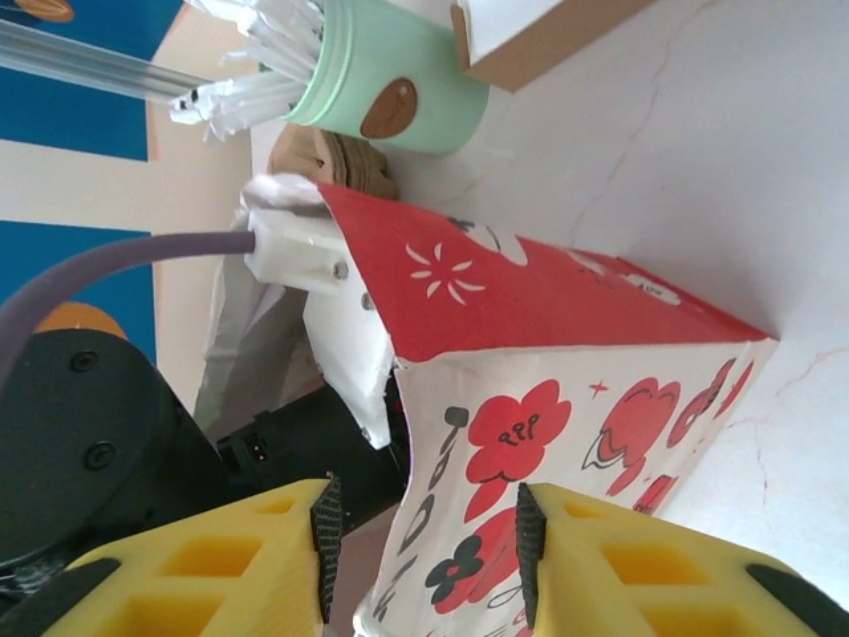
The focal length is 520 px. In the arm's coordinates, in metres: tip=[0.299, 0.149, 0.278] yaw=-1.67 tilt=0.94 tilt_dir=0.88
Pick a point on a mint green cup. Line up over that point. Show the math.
Mint green cup: pixel (390, 85)
Spot straight below the gripper: (812, 386)
Offset right in the image ≈ -0.232 m
Offset up in the image ≈ 0.203 m
Image right, in the arm's axes = (cos(yaw), sin(yaw)) = (cos(-1.67), sin(-1.67)) = (-0.099, -0.995)
Image up, in the arm's axes = (-sin(yaw), cos(yaw)) = (0.995, -0.099)
Move = offset right × image right + offset up × image up = -0.232 × (-0.099, -0.995) + 0.203 × (0.995, -0.099) = (0.225, 0.211) m
Target = tip + move = (0.299, 0.149) + (0.225, 0.211) = (0.524, 0.360) m
Length of the move = √(0.225² + 0.211²) = 0.308 m
Lined up before moving (within 0.02 m)? 0.308 ≥ 0.02, so no
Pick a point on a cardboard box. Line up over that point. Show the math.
Cardboard box: pixel (511, 40)
Spot straight below the gripper: (812, 386)
Offset right in the image ≈ -0.158 m
Offset up in the image ≈ 0.223 m
Image right, in the arm's axes = (cos(yaw), sin(yaw)) = (cos(-1.67), sin(-1.67)) = (-0.099, -0.995)
Image up, in the arm's axes = (-sin(yaw), cos(yaw)) = (0.995, -0.099)
Move = offset right × image right + offset up × image up = -0.158 × (-0.099, -0.995) + 0.223 × (0.995, -0.099) = (0.238, 0.135) m
Target = tip + move = (0.299, 0.149) + (0.238, 0.135) = (0.537, 0.284) m
Length of the move = √(0.238² + 0.135²) = 0.274 m
Lined up before moving (within 0.02 m)? 0.274 ≥ 0.02, so no
